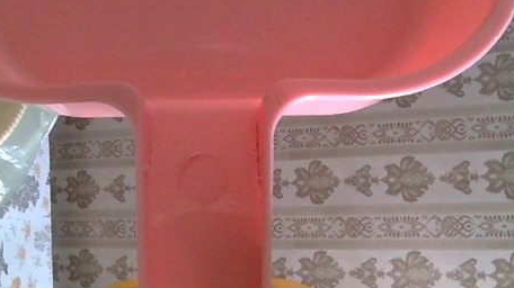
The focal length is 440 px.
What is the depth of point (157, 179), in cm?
8.2
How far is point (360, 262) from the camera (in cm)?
66.5
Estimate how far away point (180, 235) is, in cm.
8.1
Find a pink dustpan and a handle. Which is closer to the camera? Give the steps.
Pink dustpan: pixel (201, 2), depth ≈ 11.9 cm
Handle: pixel (204, 151), depth ≈ 8.3 cm
Depths: 8.3 < 11.9
Closer to the camera: handle
